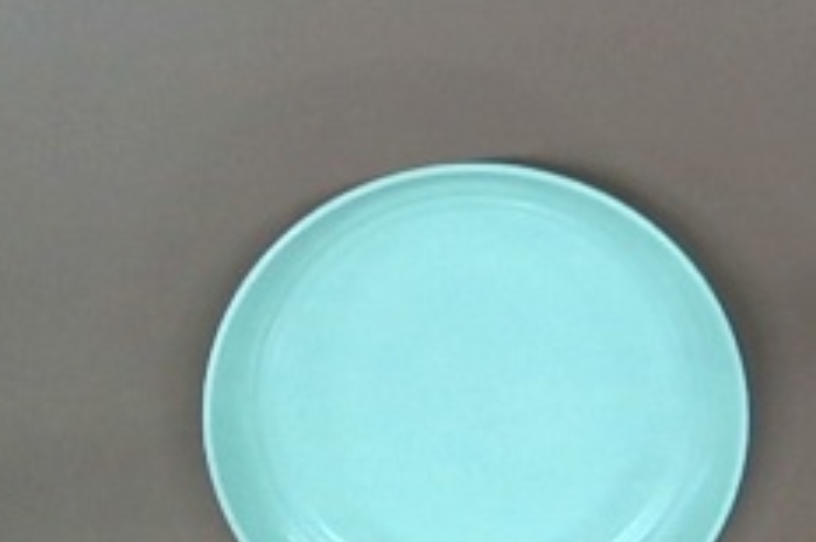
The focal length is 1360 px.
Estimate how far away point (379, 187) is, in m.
0.475
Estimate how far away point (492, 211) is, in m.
0.494
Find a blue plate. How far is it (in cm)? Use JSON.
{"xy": [478, 389], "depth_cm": 51.2}
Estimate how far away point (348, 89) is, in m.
0.489
